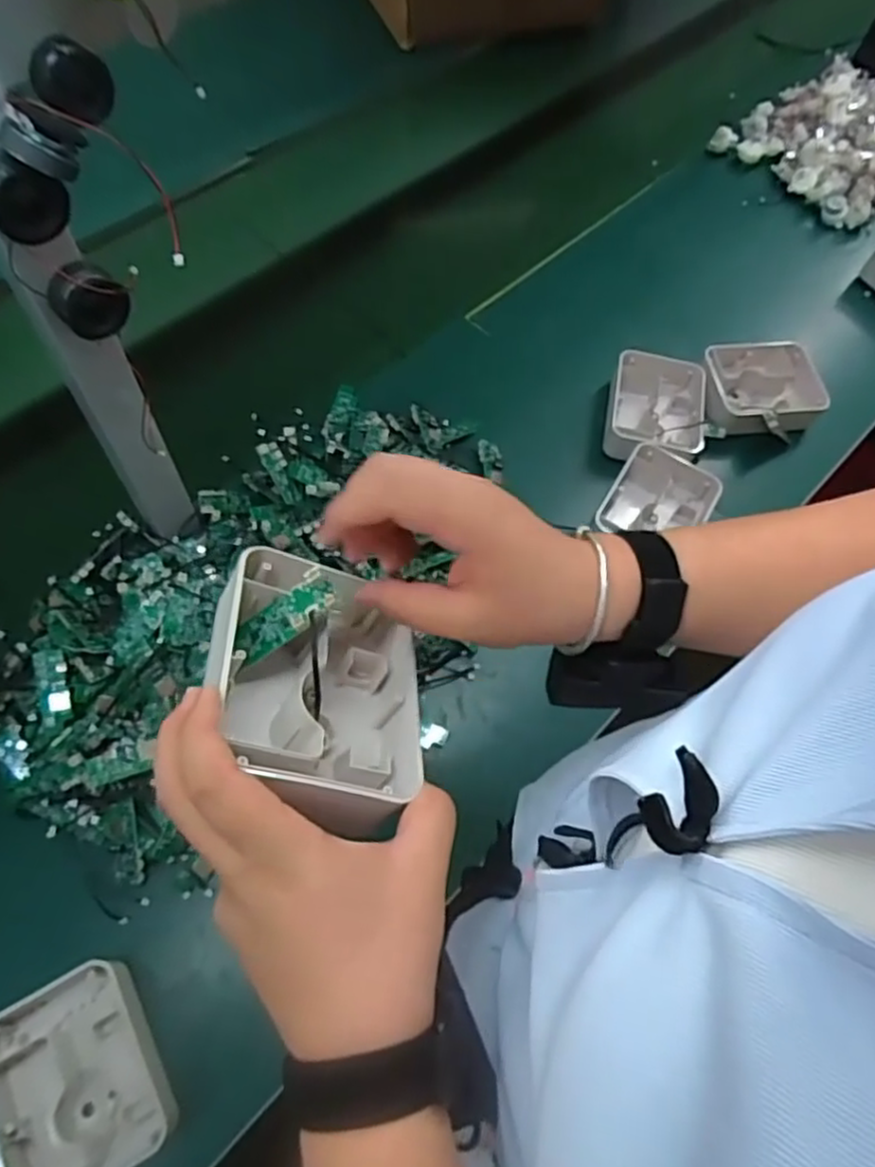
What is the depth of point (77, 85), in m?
0.368
